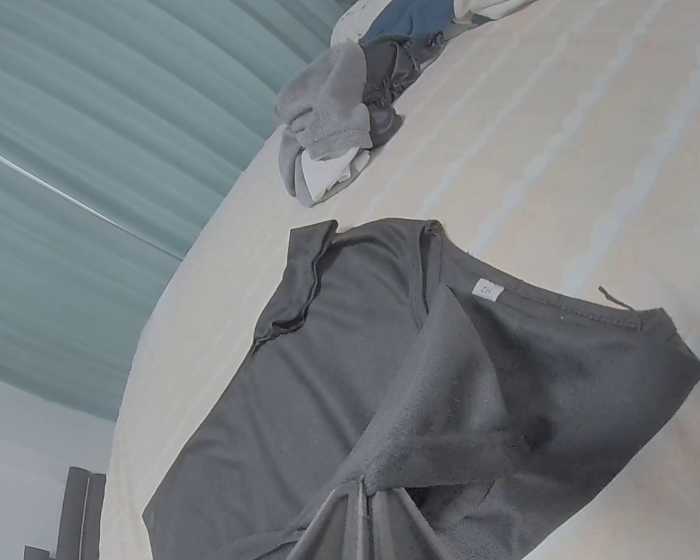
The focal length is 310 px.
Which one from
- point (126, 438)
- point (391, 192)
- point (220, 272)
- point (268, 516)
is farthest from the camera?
point (126, 438)

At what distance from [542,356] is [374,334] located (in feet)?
0.425

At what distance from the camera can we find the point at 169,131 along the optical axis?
52.44 inches

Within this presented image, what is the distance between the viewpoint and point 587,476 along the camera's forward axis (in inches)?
3.79

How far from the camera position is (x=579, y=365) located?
12.6 centimetres

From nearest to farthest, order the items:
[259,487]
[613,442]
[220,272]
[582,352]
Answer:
[613,442], [582,352], [259,487], [220,272]

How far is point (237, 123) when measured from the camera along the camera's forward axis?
142.6 cm

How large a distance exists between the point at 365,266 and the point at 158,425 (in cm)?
58.4

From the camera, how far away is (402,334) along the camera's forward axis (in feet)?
0.738

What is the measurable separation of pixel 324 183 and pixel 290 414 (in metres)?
0.293

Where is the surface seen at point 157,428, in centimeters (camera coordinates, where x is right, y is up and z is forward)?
(-41.1, -30.1, 55.9)

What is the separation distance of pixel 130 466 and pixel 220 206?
996 millimetres

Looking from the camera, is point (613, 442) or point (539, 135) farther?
point (539, 135)

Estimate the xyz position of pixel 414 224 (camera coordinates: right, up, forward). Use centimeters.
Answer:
(5.4, 4.7, 26.4)

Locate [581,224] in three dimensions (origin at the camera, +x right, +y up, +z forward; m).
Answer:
(0.141, 0.037, 0.166)

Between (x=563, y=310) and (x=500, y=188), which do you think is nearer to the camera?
(x=563, y=310)

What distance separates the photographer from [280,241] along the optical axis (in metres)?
0.494

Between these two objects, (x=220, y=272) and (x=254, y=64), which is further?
(x=254, y=64)

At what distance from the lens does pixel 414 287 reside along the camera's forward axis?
0.779 ft

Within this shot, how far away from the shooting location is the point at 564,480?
0.333ft

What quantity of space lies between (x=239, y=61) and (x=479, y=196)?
1538 millimetres

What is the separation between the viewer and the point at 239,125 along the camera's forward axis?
1.432 m

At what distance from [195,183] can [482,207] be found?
63.08 inches
